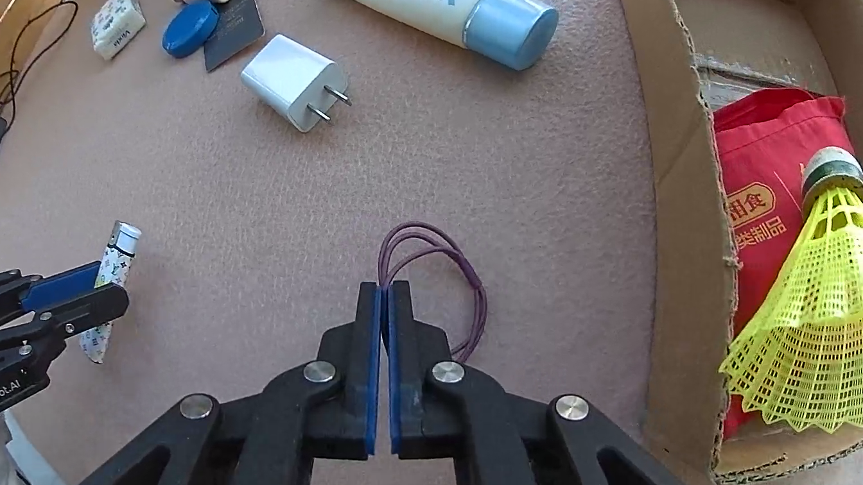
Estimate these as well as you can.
1. If the dark card at (237, 35) and the cream tube traded places, would the cream tube then be on the left or right of the dark card at (237, 35) in the photo?
left
2. If the gripper drifted off the cream tube and ended up over the tissue pack, which way did it drift, left or right?
left
3. If the white charger and the tissue pack were lined up directly in front of the lens without changing how far each is from it, which would stay fully visible, the tissue pack or the white charger?
the white charger
4. Imagine arms parked at each side of the frame. Which arm, right or left, would need to stretch less to reach the tissue pack?
left
